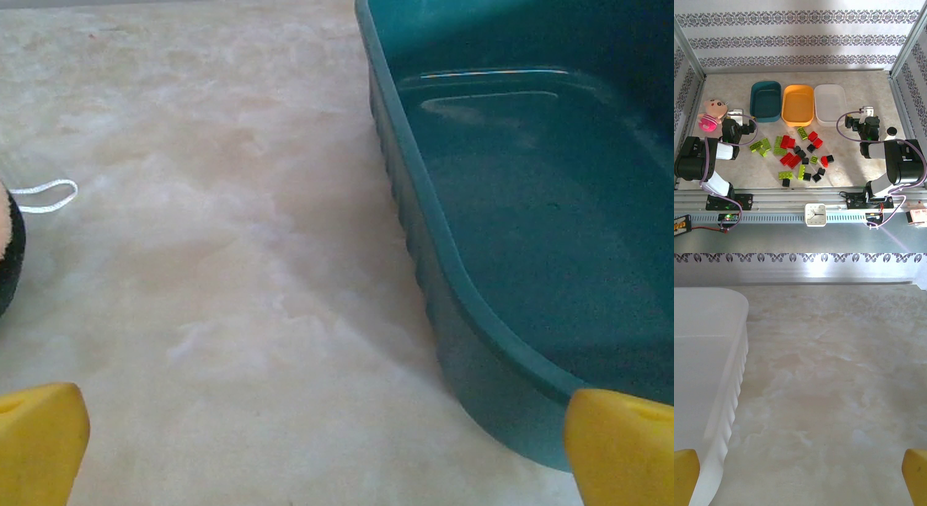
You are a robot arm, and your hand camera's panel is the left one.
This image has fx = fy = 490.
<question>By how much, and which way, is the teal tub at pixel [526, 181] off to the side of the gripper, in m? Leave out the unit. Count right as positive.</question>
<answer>0.097</answer>
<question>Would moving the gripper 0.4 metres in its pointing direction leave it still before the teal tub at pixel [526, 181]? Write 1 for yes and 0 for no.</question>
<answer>0</answer>
